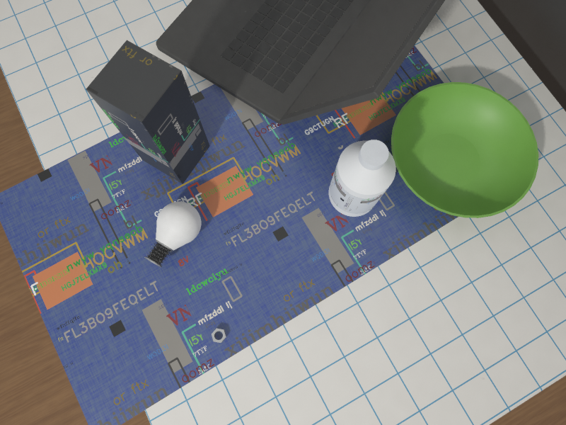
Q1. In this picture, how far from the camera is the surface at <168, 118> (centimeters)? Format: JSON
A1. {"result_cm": 45.4}

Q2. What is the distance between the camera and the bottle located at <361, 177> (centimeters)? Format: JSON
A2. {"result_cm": 47.1}

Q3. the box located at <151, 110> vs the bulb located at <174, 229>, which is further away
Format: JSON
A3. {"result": "bulb"}

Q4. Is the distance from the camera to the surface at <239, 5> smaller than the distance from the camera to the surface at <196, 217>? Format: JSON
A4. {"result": false}

